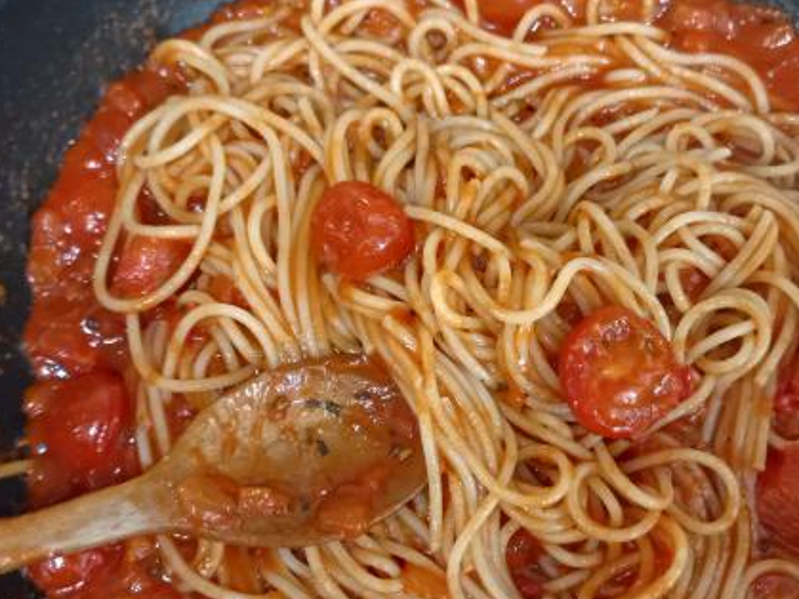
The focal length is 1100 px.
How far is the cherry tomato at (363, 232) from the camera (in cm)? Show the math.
Edge pixels: (310, 232), (415, 232)
Real span ≈ 2.7 cm
Span in pixels = 415 - 310 = 105 px
Distance from the camera = focal length * real span / span in pixels = 1100 * 2.7 / 105 = 28.3 cm
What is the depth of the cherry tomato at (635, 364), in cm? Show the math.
Edge pixels: (573, 326), (661, 422)
Real span ≈ 3.2 cm
Span in pixels = sqrt((661 - 573)^2 + (422 - 326)^2) = 130 px
Distance from the camera = focal length * real span / span in pixels = 1100 * 3.2 / 130 = 27.1 cm
